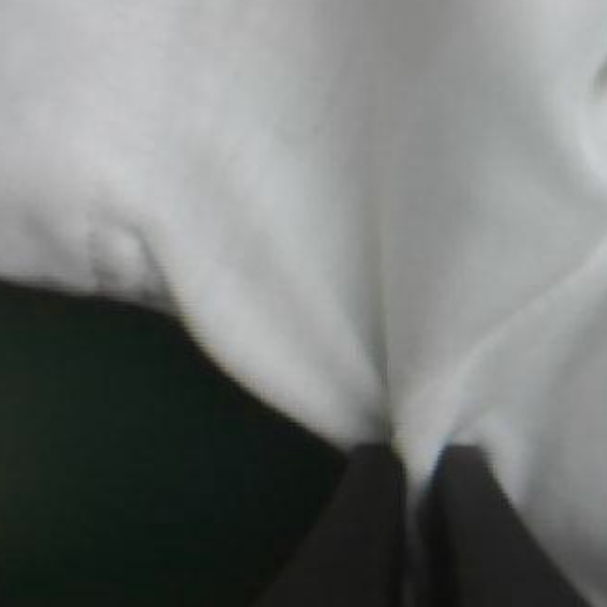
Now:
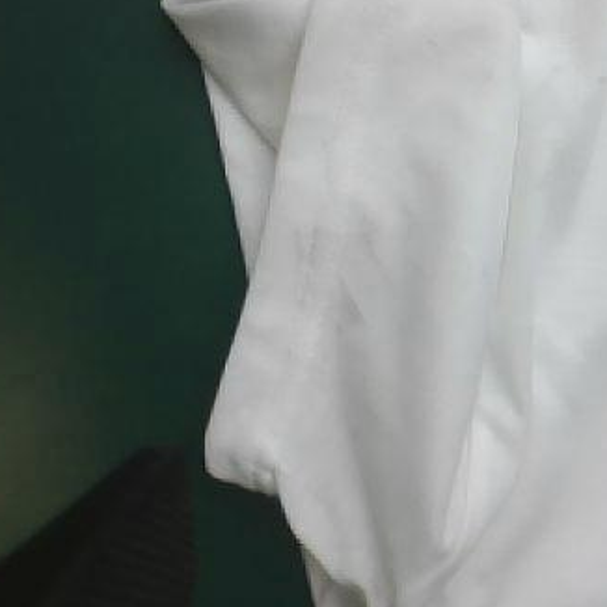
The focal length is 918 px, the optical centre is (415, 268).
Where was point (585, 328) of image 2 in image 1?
out of view
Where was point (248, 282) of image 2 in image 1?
out of view
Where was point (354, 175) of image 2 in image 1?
out of view
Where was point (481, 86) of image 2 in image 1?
out of view
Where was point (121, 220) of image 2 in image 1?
out of view
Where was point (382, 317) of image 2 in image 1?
out of view
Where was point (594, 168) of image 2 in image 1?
out of view
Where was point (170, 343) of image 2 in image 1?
out of view
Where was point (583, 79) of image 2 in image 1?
out of view
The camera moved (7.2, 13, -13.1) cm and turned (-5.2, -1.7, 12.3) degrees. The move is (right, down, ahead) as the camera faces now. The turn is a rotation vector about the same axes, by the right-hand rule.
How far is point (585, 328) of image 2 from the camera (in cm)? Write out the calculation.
Match in image 1: out of view, so can't triangulate
Depth ≈ 27.9 cm
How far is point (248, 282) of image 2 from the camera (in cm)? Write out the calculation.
Match in image 1: out of view, so can't triangulate
Depth ≈ 27.3 cm
